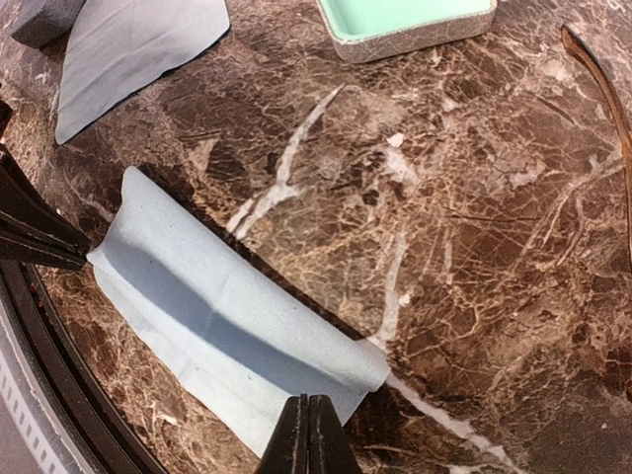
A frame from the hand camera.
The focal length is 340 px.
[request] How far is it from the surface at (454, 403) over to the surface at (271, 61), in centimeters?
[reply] 15.1 centimeters
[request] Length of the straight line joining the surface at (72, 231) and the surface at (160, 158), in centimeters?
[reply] 5.2 centimeters
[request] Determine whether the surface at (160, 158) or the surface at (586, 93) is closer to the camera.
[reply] the surface at (586, 93)
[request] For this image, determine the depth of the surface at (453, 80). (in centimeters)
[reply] 10.9 centimeters
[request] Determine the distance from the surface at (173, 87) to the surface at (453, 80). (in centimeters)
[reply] 12.6 centimeters
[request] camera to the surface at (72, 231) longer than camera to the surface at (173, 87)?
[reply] no
